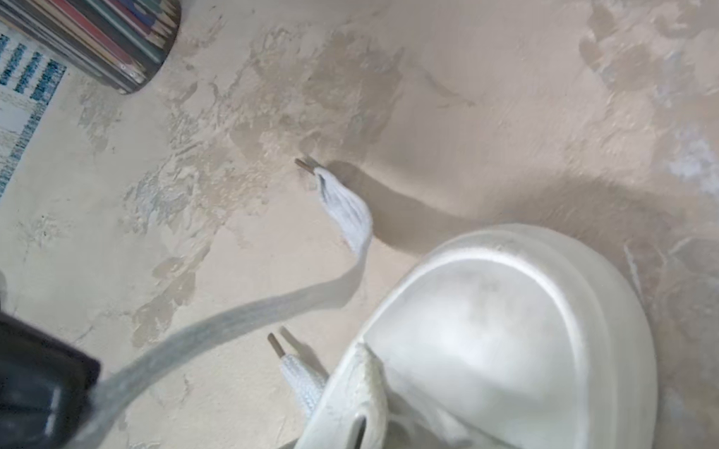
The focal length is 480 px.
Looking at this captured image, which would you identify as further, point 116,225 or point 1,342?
point 116,225

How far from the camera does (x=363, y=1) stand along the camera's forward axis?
0.900 feet

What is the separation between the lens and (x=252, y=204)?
284 mm

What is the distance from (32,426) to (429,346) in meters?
0.078

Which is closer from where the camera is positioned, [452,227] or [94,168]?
[452,227]

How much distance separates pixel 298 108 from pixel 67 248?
23.3cm

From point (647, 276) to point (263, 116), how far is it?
0.232m

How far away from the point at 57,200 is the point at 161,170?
0.143 m

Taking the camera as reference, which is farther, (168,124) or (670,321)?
(168,124)

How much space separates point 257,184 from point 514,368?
0.207 m

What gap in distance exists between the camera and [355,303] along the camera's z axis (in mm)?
214

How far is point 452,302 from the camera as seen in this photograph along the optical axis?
12.2 cm

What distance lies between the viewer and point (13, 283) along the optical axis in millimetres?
459

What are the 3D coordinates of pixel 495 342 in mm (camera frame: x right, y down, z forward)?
(33, 27, 111)

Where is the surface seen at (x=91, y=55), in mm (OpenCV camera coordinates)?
(-181, -111, 397)

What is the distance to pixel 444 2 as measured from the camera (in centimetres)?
23.3

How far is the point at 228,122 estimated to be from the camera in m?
0.326

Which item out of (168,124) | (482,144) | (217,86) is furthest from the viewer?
(168,124)

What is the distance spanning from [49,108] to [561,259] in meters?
0.547

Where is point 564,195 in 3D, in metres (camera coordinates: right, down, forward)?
(0.075, -0.010, 0.163)

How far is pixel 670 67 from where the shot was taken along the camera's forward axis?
0.149 m

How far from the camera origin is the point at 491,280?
11.7cm

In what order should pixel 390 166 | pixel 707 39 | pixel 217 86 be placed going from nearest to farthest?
1. pixel 707 39
2. pixel 390 166
3. pixel 217 86
